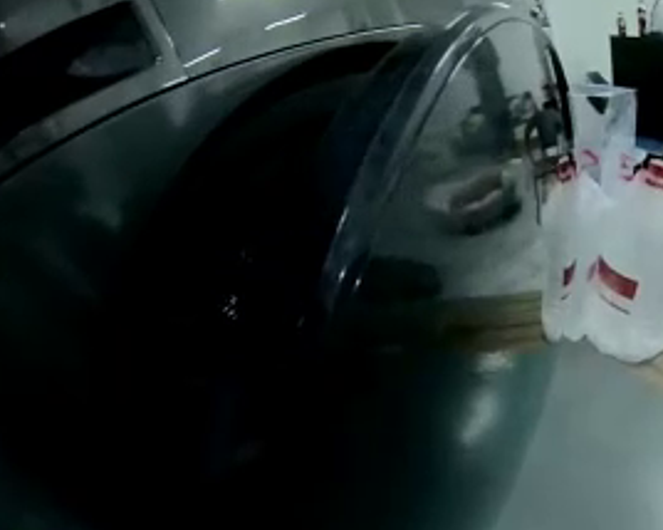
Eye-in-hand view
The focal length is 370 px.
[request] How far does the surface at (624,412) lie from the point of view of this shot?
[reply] Roughly 670mm from the viewpoint.
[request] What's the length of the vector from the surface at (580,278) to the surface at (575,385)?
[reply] I'd say 296mm.
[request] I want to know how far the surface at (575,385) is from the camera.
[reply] About 758mm.
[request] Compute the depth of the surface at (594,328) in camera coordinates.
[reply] Looks like 947mm.
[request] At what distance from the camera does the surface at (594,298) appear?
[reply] It's about 937mm away.
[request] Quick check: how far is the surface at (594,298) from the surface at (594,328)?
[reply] About 83mm apart.
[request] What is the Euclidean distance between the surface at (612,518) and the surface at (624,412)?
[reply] It comes to 265mm.
